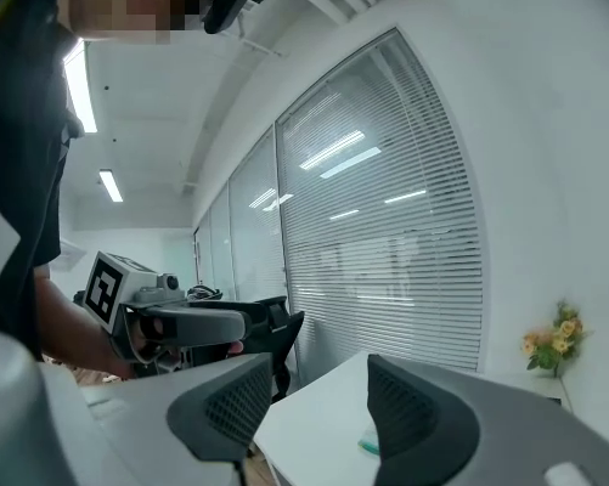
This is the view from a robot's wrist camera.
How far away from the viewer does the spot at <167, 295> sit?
18.3 cm
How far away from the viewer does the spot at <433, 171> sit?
59.9 cm
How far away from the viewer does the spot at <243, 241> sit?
196.2 cm
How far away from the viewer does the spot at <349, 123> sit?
90.8 cm
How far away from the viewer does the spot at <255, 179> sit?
173.7 cm
